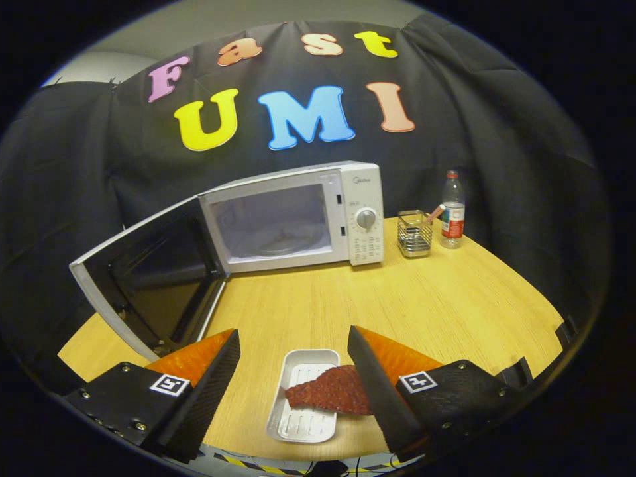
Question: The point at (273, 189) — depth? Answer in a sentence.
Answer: The distance from the camera to the point at (273, 189) comes out to 40.3 cm.

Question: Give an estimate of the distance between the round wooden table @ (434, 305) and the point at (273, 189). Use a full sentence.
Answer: Taking depth into account, the round wooden table @ (434, 305) and the point at (273, 189) are 38.1 cm apart.

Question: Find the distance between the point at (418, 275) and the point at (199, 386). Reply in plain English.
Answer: Straight-line distance, the point at (418, 275) to the point at (199, 386): 44.2 cm.

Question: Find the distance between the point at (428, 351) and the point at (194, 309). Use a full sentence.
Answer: The segment joining the point at (428, 351) and the point at (194, 309) has a length of 37.5 cm.

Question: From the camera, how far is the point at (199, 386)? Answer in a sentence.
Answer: The distance from the camera to the point at (199, 386) comes out to 5.8 cm.

